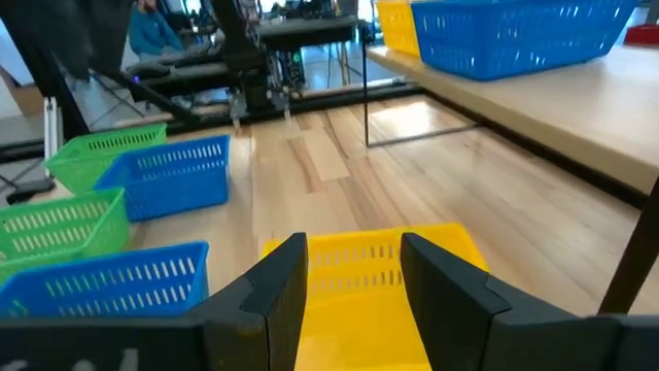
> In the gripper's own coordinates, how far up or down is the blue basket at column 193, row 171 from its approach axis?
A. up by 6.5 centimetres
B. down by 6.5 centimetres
B
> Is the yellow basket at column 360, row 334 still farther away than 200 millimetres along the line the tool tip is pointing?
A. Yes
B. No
B
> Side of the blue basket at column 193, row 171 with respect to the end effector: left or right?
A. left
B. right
A
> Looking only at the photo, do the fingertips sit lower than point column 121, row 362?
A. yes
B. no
B
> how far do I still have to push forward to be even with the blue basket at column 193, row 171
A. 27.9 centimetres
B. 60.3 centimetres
A
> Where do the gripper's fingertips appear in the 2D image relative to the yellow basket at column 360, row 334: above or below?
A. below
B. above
B
